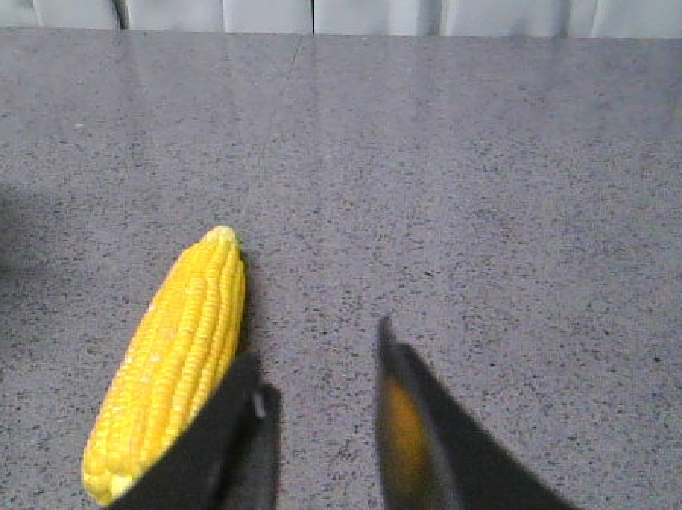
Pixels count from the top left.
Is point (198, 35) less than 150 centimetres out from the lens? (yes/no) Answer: Yes
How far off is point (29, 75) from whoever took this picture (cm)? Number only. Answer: 66.3
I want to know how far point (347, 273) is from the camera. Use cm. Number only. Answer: 44.6
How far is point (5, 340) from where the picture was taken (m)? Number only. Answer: 0.404
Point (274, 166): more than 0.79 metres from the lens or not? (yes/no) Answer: No
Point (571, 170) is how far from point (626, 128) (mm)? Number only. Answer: 80
